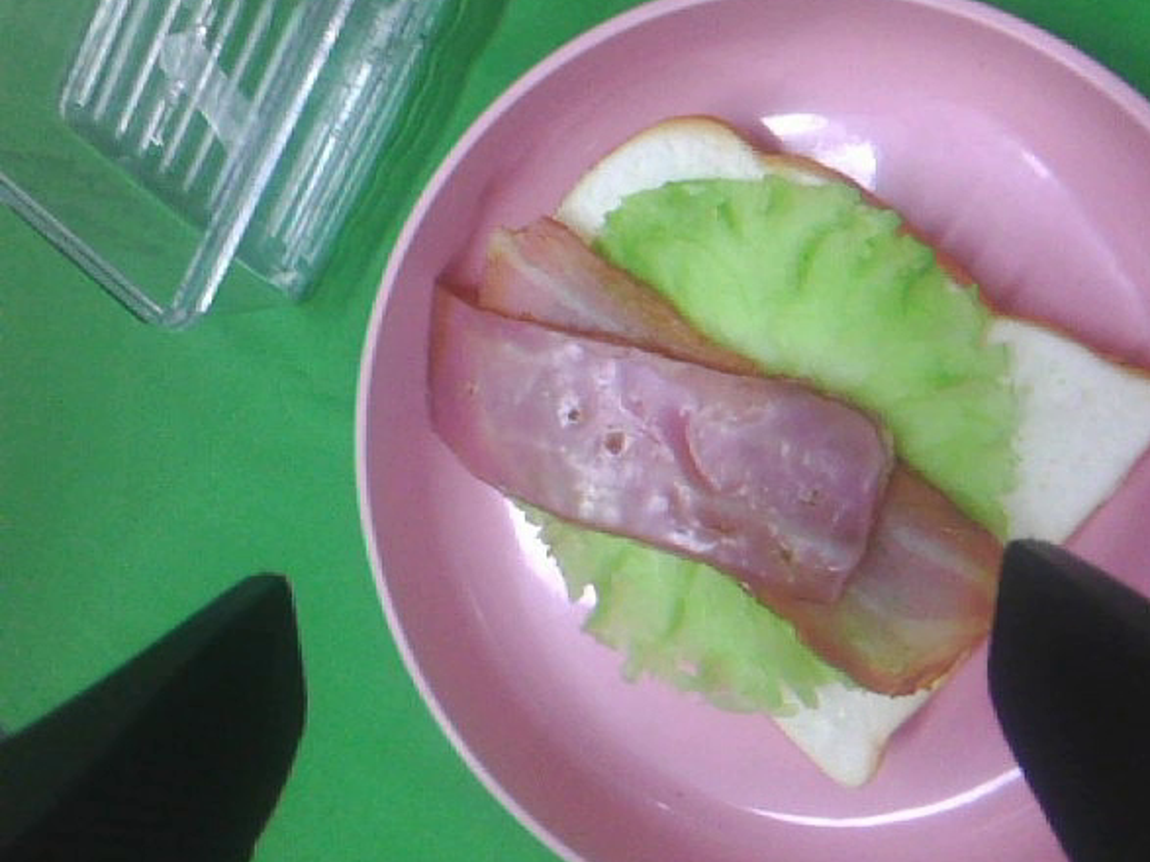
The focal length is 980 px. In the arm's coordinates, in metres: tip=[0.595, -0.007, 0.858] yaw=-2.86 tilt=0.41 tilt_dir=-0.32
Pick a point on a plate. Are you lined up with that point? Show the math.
Plate: at (1090, 222)
Where the gripper would land: (766, 463)
Error right in the image ≈ 0.061 m
Error up in the image ≈ 0.052 m
Image right, in the arm's axes = (cos(yaw), sin(yaw)) = (cos(-2.86), sin(-2.86)) = (-0.961, -0.278)
Image up, in the arm's axes = (-sin(yaw), cos(yaw)) = (0.278, -0.961)
Move = error right × image right + error up × image up = 0.061 × (-0.961, -0.278) + 0.052 × (0.278, -0.961) = (-0.044, -0.067) m
Goal = tip + move = (0.595, -0.007) + (-0.044, -0.067) = (0.551, -0.074) m
Distance to move = √((-0.044)² + (-0.067)²) = 0.080 m
Lined up (within 0.02 m)? 0.080 ≥ 0.02, so no
